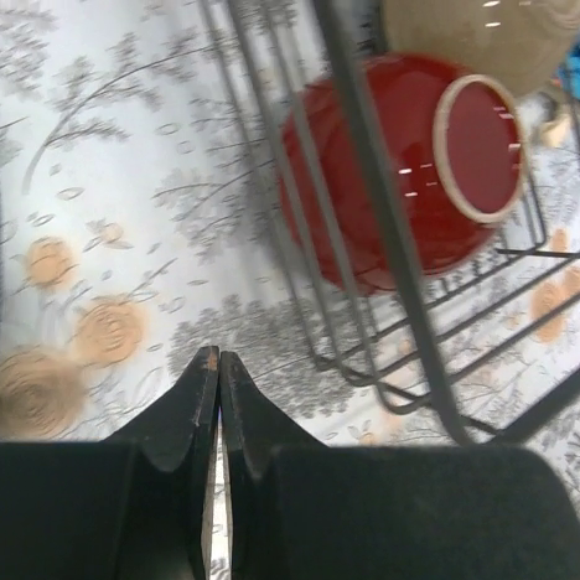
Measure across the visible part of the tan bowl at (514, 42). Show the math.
Actual span: about 8.4 cm
Edges: (389, 48), (569, 48)
Span in pixels = 569 - 389 = 180 px
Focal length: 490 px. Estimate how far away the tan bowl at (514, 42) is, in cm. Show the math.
Depth = focal length * actual span / span in pixels = 490 * 8.4 / 180 = 22.9 cm
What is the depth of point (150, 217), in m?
0.221
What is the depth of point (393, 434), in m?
0.292
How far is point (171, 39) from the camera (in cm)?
22.5
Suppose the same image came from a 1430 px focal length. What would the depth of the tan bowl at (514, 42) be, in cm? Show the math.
Depth = focal length * actual span / span in pixels = 1430 * 8.4 / 180 = 66.7 cm
